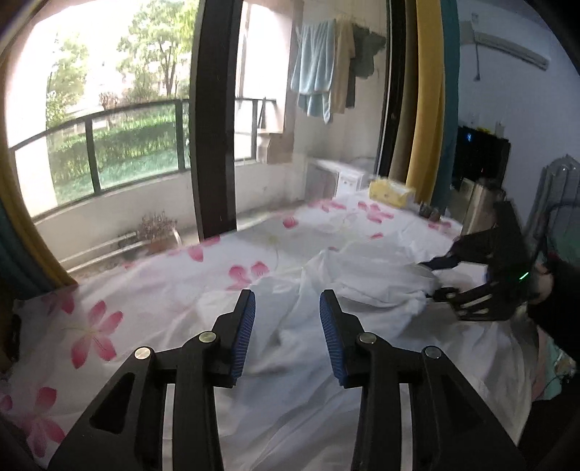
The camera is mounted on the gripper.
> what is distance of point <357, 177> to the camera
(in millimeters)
approx. 1828 mm
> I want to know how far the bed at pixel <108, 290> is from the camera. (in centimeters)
approx. 24.6 cm
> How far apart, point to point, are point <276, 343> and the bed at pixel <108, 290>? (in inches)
approx. 10.1 in
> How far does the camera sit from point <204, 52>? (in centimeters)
approx. 26.5 cm
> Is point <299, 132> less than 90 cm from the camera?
nope
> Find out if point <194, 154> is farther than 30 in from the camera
nope
